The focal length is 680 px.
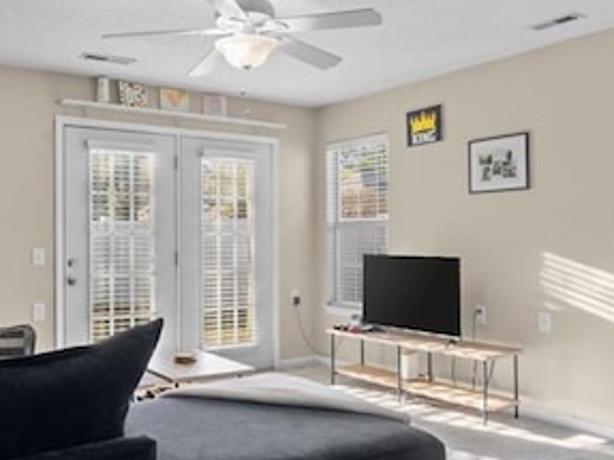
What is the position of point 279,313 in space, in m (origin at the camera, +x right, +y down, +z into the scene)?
(-0.27, 0.79, 6.38)

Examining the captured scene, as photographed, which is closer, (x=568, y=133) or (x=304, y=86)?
(x=568, y=133)

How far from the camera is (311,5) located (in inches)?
148

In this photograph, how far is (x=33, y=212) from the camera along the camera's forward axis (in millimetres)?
4983

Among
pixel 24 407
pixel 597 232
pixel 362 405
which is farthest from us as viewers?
pixel 597 232

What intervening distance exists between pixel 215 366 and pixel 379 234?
2620mm

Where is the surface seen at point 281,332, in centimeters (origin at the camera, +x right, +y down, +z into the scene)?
(-25, 98, 641)

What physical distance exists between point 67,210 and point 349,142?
102 inches

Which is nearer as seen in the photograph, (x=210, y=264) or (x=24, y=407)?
(x=24, y=407)

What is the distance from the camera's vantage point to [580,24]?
422cm

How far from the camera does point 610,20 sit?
416 centimetres

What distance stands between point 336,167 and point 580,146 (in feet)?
8.32

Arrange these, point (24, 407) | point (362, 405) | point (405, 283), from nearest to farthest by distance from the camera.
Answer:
point (24, 407)
point (362, 405)
point (405, 283)

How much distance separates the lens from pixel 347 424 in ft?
8.33

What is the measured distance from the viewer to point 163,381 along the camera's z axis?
3.87m

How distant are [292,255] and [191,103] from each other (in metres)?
1.71

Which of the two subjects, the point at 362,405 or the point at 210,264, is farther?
the point at 210,264

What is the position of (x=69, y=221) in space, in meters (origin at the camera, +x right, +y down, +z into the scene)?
(-1.82, -0.06, 5.14)

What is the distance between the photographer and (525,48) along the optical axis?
4.71 metres

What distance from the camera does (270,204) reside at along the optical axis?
6.35 m

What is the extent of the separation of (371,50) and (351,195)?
190 cm

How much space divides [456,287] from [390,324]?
691 millimetres

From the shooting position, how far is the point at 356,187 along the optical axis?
632 centimetres
